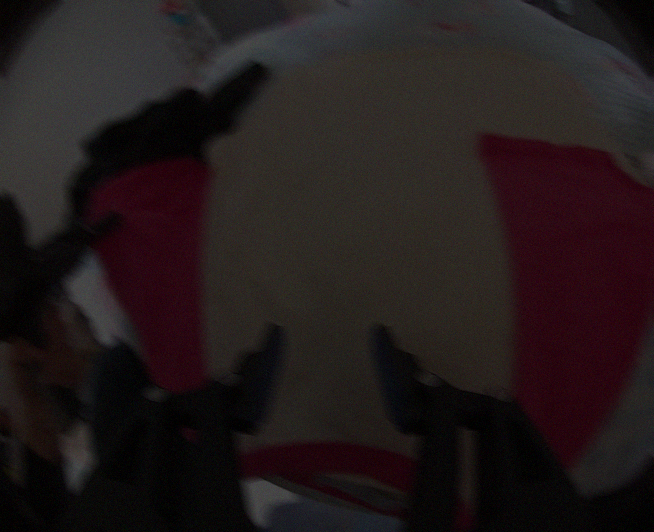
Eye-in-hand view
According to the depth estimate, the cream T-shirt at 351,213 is 19 cm from the camera.
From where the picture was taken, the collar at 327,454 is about 12 cm away.
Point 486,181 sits 16 cm from the camera.
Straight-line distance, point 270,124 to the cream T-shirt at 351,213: 23 cm.
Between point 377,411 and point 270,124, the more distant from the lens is point 270,124.
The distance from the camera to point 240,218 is 23 cm.
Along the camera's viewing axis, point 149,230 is 23 cm out.
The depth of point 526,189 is 15 cm.
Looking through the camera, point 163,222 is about 24 cm away.
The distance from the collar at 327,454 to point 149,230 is 27 cm.
